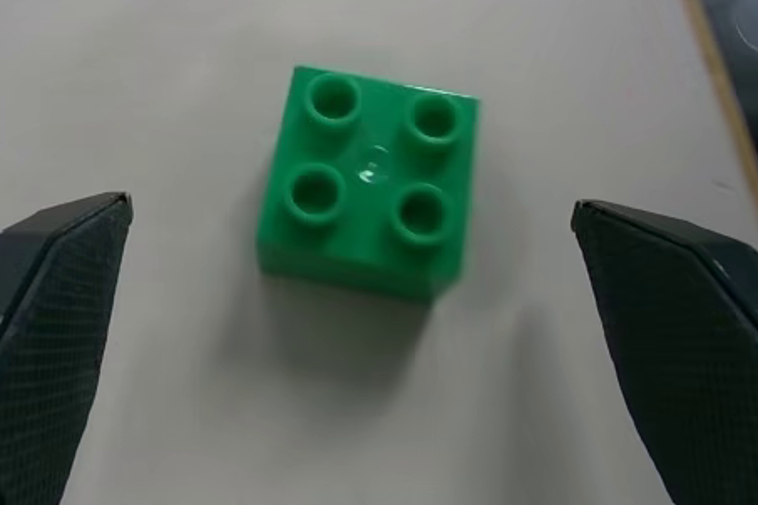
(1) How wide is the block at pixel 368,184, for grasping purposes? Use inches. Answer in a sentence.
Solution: The real-world width of the block at pixel 368,184 is close to 1.3 inches.
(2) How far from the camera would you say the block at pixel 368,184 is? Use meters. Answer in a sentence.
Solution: The block at pixel 368,184 has a depth from the camera of 0.106 meters.
